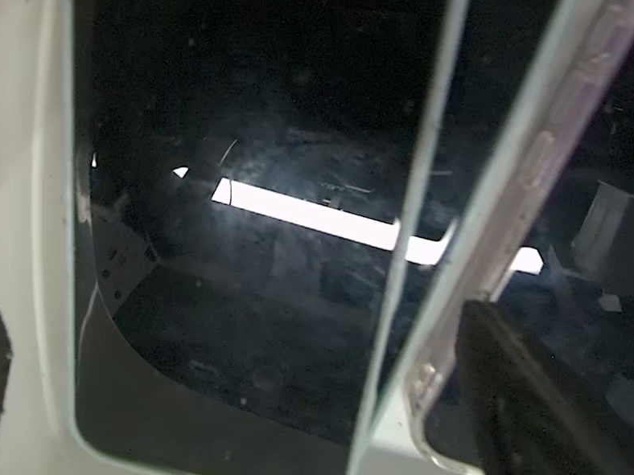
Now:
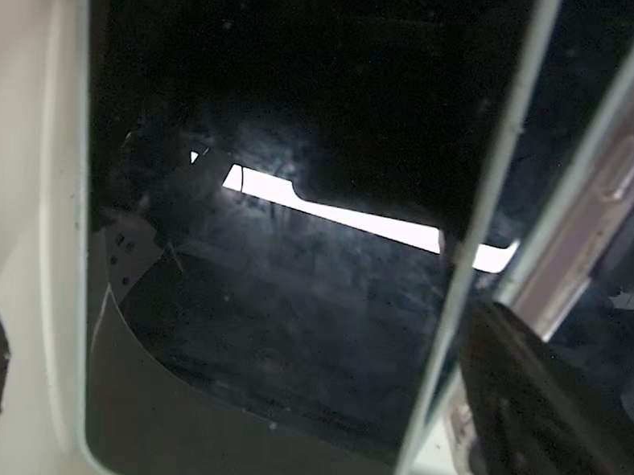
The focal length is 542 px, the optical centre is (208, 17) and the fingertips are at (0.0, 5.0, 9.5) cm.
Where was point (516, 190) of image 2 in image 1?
[448, 181]
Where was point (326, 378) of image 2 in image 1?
[288, 354]
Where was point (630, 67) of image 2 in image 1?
[537, 70]
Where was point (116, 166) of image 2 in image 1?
[98, 168]
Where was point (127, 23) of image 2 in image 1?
[111, 36]
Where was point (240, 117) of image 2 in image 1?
[205, 119]
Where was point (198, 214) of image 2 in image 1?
[170, 205]
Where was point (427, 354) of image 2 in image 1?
[374, 328]
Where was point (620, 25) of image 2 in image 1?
[527, 34]
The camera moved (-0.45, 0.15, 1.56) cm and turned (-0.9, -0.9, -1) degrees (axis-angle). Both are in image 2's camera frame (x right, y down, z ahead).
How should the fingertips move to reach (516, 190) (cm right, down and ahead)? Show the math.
Match in image 1: (448, 181)
Lens distortion: small
Without the rotation = (448, 181) rotated by (0.9, 0.9, 1) degrees = (454, 177)
Parallax in x = 454 - 516 = -62 px
Pixels from centre = 454 - 208 = 246 px
Depth = (focal length · move right - pixels from centre · move ahead) / parallax = (542 · (-0.45) - 246 · 1.56) / (-62) = (-243.9 - 383.76) / (-62) = -627.66 / (-62) = 10.1 cm
Right of the camera ≈ 5.7 cm
Down from the camera ≈ 3.0 cm
Offset = (right, down, depth) - fingertips = (5.7, 3.0, 10.1) - (0.0, 5.0, 9.5) = (5.7, -2.0, 0.6) cm
Between the fingers? no
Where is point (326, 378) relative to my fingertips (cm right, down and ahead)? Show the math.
Match in image 1: (288, 354)
Lens distortion: small
Without the rotation = (288, 354) rotated by (0.9, 0.9, 1) degrees = (290, 344)
Parallax in x = 290 - 326 = -36 px
Pixels from centre = 290 - 208 = 82 px
Depth = (focal length · move right - pixels from centre · move ahead) / parallax = (542 · (-0.45) - 82 · 1.56) / (-36) = (-243.9 - 127.92) / (-36) = -371.82 / (-36) = 10.3 cm
Right of the camera ≈ 2.2 cm
Down from the camera ≈ 6.4 cm
Offset = (right, down, depth) - fingertips = (2.2, 6.4, 10.3) - (0.0, 5.0, 9.5) = (2.2, 1.4, 0.8) cm
Between the fingers? maybe
